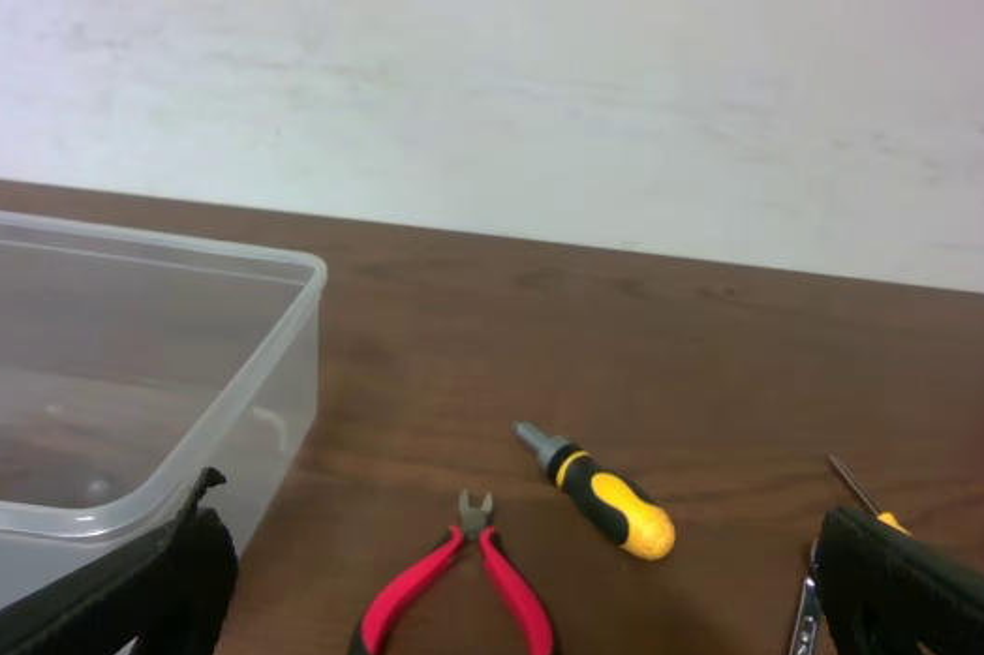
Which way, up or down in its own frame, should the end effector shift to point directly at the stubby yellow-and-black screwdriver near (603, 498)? down
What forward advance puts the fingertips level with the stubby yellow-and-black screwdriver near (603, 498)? 0.168 meters
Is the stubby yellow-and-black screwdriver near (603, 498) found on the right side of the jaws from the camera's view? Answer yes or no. yes
